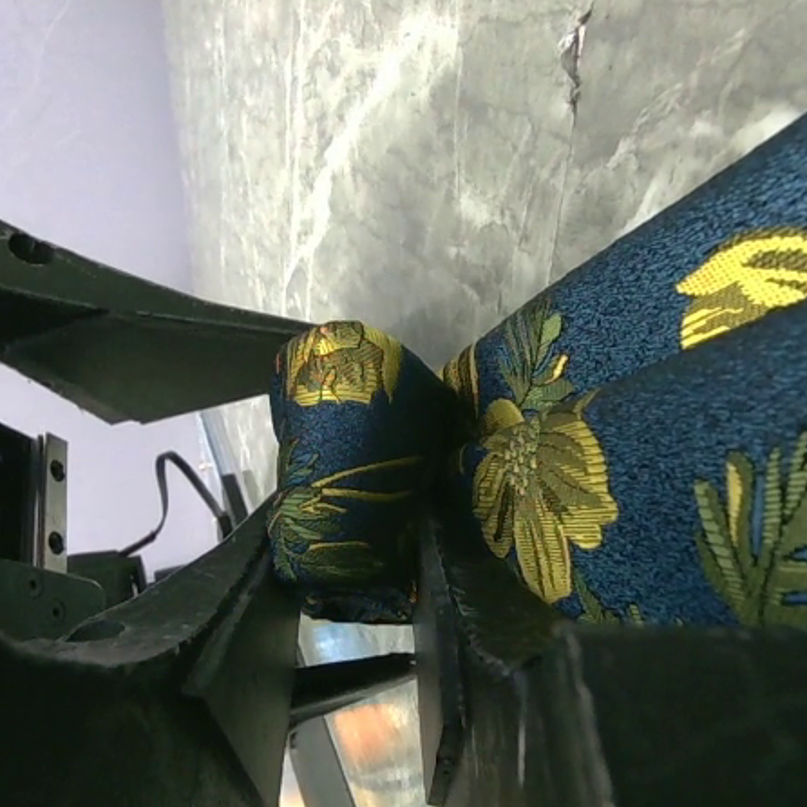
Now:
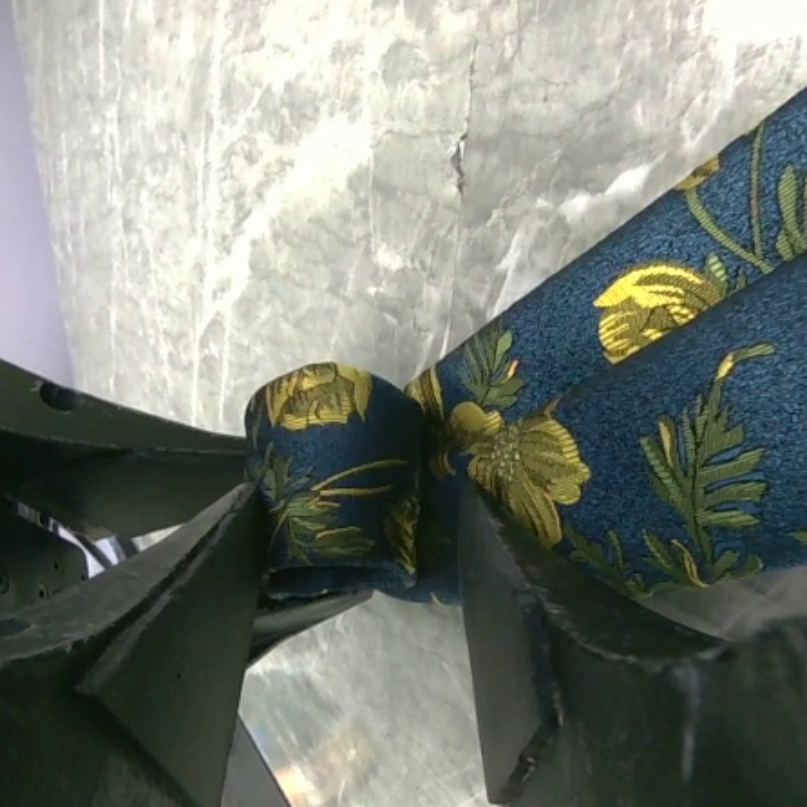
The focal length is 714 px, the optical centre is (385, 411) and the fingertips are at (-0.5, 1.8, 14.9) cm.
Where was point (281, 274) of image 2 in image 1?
[358, 219]
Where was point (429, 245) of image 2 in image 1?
[525, 192]
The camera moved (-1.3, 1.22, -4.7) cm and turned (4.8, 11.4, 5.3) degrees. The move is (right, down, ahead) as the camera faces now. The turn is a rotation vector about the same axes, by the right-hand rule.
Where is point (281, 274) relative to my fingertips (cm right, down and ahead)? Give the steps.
Same point in image 1: (358, 219)
Lens distortion: small
With the camera's turn undone = (358, 219) rotated by (-4.8, -11.4, -5.3) degrees = (199, 287)
Parallax in x = 199 − 281 = -82 px
Pixels from centre = 199 − 385 = -186 px
Depth = (focal length × move right − pixels from centre × move ahead) / parallax = (714 × (-1.3) − (-186) × (-4.7)) / (-82) = (-928.2 − 874.2) / (-82) = -1802.4 / (-82) = 22.0 cm
Right of the camera = (x − centre x) × depth / focal length = (281 − 385) × 22.0 / 714 = -3.2 cm
Down from the camera = (y − centre y) × depth / focal length = (274 − 411) × 22.0 / 714 = -4.2 cm
Offset = (right, down, depth) − fingertips = (-3.2, -4.2, 22.0) − (-0.5, 1.8, 14.9) = (-2.7, -6.0, 7.1) cm
Between the fingers? no
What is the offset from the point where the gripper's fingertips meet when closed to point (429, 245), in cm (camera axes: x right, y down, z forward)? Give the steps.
Same point in image 1: (525, 192)
Lens distortion: small
With the camera's turn undone = (525, 192) rotated by (-4.8, -11.4, -5.3) degrees = (363, 254)
Parallax in x = 363 − 429 = -66 px
Pixels from centre = 363 − 385 = -22 px
Depth = (focal length × move right − pixels from centre × move ahead) / parallax = (714 × (-1.3) − (-22) × (-4.7)) / (-66) = (-928.2 − 103.4) / (-66) = -1031.6 / (-66) = 15.6 cm
Right of the camera = (x − centre x) × depth / focal length = (429 − 385) × 15.6 / 714 = 1.0 cm
Down from the camera = (y − centre y) × depth / focal length = (245 − 411) × 15.6 / 714 = -3.6 cm
Offset = (right, down, depth) − fingertips = (1.0, -3.6, 15.6) − (-0.5, 1.8, 14.9) = (1.5, -5.4, 0.7) cm
Between the fingers? no
